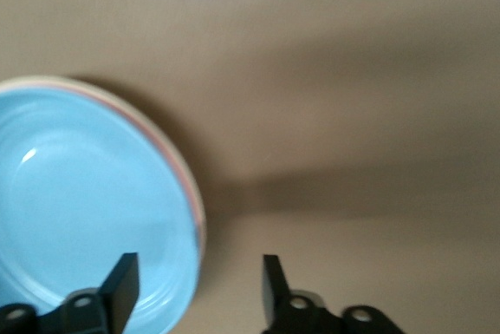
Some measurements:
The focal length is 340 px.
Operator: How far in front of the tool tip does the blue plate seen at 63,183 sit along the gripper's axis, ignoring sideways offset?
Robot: I'd say 3.0 inches.
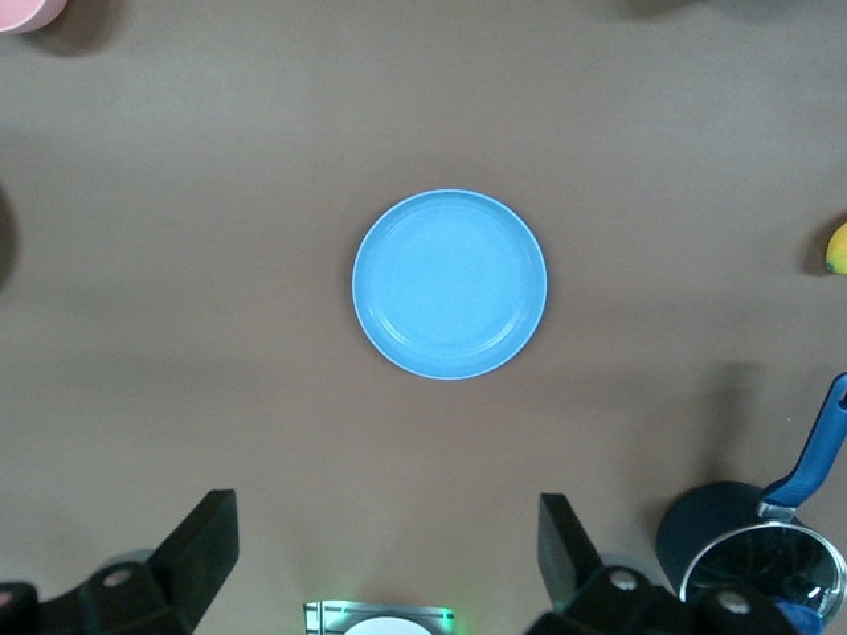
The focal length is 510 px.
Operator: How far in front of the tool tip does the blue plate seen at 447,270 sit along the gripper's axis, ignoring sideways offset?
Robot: I'd say 14.9 inches.
